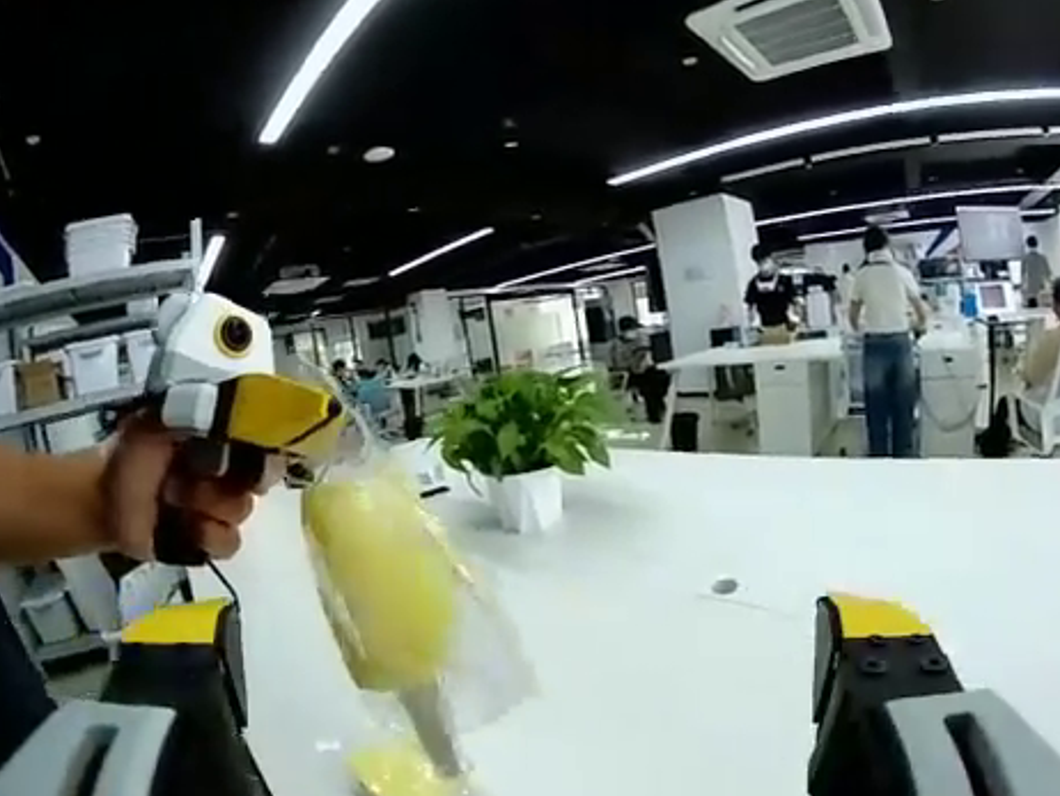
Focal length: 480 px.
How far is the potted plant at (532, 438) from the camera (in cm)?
93.7
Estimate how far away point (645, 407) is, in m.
4.927
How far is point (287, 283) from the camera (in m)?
5.179
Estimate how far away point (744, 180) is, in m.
4.997
